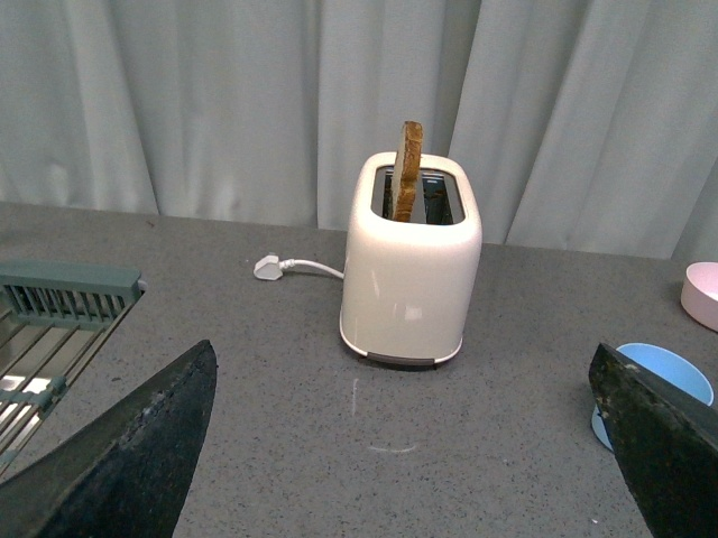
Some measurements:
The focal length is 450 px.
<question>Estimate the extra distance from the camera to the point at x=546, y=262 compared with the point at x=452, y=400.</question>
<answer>approximately 9.3 in</answer>
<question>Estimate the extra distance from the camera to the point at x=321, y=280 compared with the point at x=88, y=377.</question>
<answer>approximately 6.3 in</answer>
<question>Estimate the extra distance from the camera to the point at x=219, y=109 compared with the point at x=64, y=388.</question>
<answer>approximately 7.3 in</answer>
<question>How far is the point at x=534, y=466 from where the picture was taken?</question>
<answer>approximately 15.5 in</answer>
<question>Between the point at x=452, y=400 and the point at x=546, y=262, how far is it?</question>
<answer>approximately 13.4 in</answer>
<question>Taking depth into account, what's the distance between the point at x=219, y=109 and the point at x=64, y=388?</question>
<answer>approximately 16.5 in</answer>
